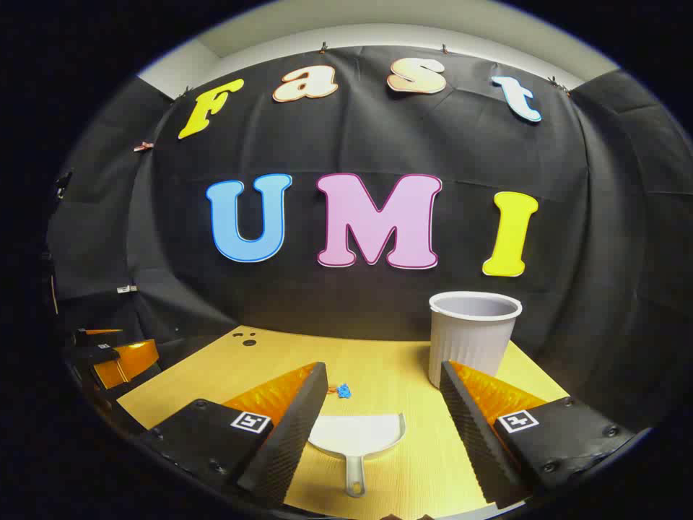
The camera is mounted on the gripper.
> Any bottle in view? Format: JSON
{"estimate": false}
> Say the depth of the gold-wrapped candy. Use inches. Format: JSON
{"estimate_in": null}
> Can you estimate how far the point at (479, 211) is from the white dustpan located at (357, 438) (inches)? Format: JSON
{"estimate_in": 32.4}
